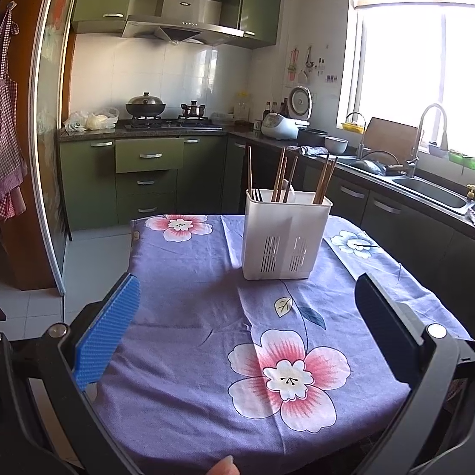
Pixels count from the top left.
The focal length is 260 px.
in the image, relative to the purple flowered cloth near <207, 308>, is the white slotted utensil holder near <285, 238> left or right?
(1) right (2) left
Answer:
1
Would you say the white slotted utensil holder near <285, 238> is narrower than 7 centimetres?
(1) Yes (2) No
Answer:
2
